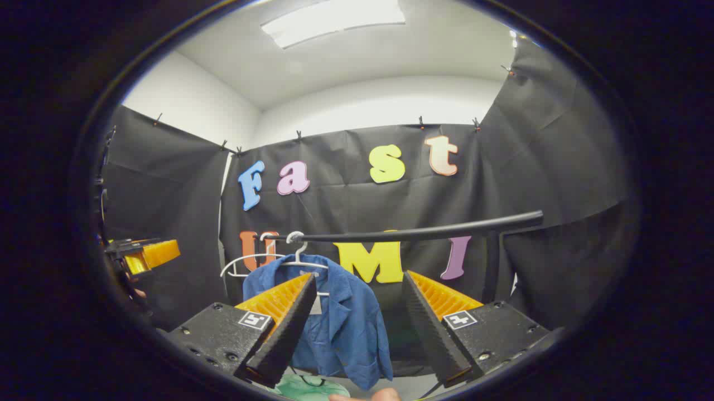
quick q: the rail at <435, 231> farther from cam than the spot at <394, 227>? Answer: No.
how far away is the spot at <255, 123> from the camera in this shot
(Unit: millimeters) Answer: About 1879 millimeters.
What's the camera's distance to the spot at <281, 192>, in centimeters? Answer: About 100.5 centimeters.
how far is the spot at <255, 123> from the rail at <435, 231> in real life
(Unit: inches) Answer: About 100.3 inches.
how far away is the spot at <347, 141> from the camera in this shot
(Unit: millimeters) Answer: About 1050 millimeters.
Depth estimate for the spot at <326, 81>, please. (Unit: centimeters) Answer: About 165.9 centimeters.
